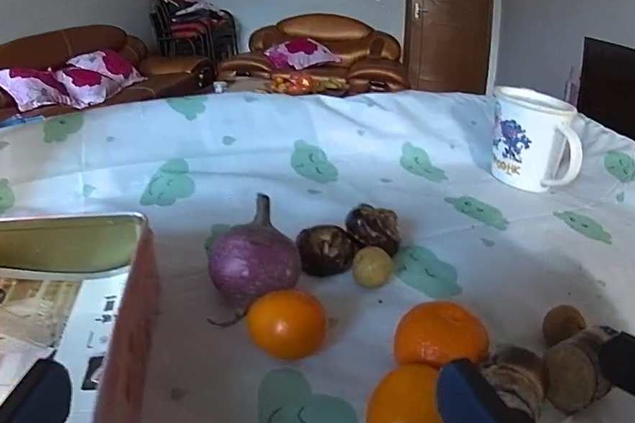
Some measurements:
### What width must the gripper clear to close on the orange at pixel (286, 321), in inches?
1.5 in

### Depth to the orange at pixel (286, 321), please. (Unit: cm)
20.2 cm

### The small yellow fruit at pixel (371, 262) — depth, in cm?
25.8 cm

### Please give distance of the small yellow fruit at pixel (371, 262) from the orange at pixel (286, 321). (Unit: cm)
8.2 cm

